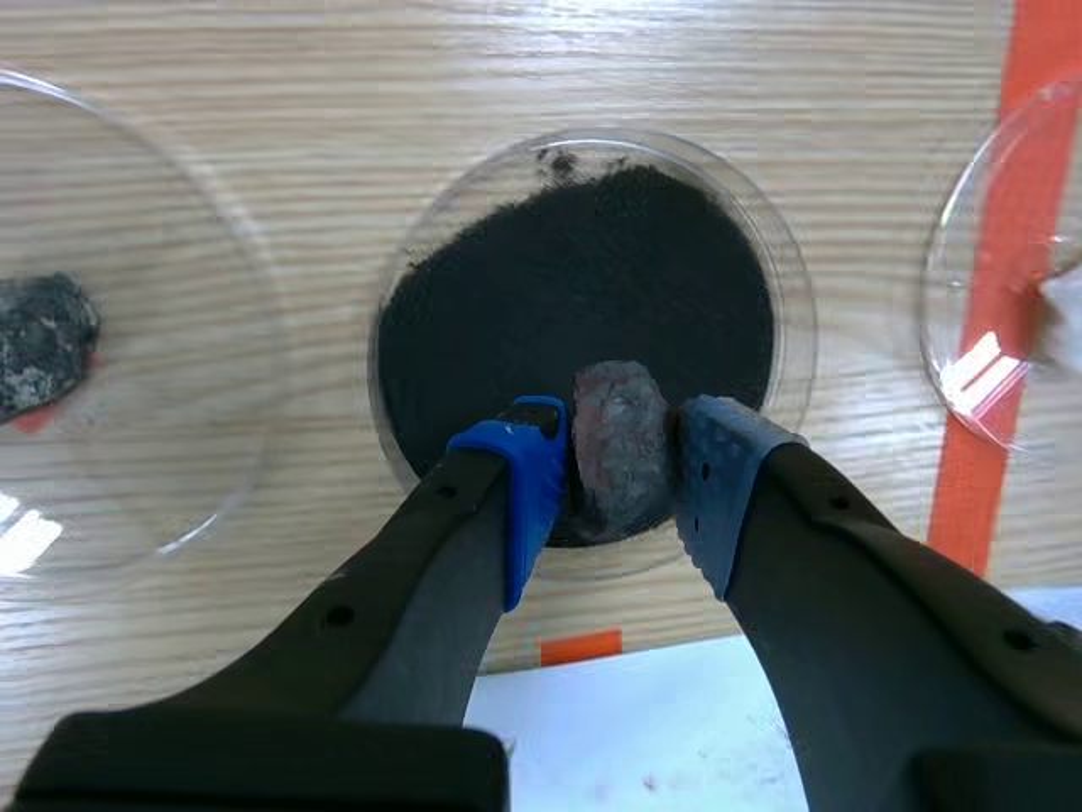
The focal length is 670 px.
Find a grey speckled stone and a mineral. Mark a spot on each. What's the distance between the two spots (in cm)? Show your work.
Grey speckled stone: at (43, 339), depth ≈ 10.8 cm
Mineral: at (621, 428), depth ≈ 13.5 cm
Offset in the image plane ≈ 9.9 cm
Depth offset = 13.5 - 10.8 = 2.7 cm
Total distance = √(offset in the image plane² + depth offset²) = √(9.9² + 2.7²) = 10.3 cm
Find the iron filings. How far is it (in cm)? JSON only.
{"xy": [575, 273], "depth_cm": 13.8}
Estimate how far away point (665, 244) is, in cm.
14.0
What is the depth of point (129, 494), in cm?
13.5
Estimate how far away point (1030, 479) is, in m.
0.181
